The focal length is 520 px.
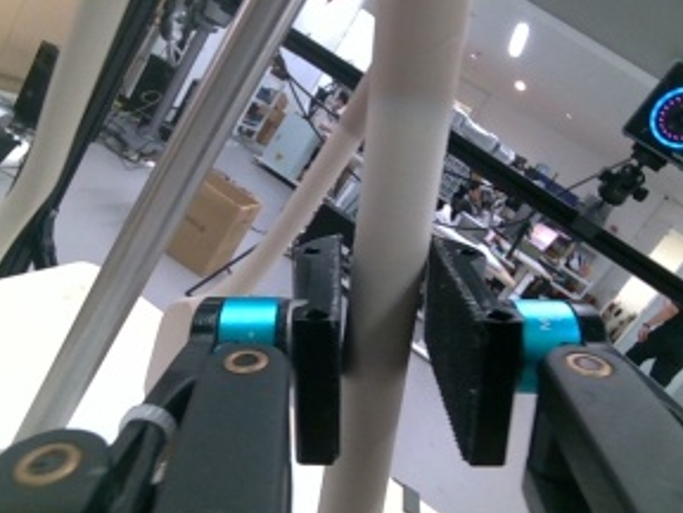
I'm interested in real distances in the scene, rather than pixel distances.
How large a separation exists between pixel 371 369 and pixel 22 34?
128.67 inches

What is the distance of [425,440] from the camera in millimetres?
2151

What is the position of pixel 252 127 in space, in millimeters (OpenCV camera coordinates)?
(-857, -1242, 4955)

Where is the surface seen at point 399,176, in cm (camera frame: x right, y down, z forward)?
(1.0, -1.4, 9.2)

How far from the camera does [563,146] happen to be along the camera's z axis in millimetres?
4586

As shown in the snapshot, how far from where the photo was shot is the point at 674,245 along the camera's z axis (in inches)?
180.56

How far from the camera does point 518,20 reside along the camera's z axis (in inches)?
180.20

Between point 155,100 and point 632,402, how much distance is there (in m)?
3.545

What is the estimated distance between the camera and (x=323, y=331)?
8.1cm

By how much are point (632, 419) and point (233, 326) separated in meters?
0.058

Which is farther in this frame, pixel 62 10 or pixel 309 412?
pixel 62 10

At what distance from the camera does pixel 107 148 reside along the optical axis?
9.779 feet

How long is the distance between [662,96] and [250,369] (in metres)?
0.912

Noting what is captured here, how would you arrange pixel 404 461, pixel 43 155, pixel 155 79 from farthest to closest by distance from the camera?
pixel 155 79 > pixel 404 461 > pixel 43 155

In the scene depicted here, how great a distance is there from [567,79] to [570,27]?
44.3 centimetres

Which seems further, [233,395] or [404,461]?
[404,461]

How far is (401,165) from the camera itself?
9.2cm

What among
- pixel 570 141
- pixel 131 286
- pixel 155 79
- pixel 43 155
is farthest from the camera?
pixel 570 141

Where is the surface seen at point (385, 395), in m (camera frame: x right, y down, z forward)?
(0.008, 0.027, 0.098)

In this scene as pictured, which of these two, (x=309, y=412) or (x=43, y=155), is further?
(x=43, y=155)

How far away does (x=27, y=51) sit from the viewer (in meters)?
2.732

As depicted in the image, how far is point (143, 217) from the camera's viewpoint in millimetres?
206

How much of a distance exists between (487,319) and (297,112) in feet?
15.967
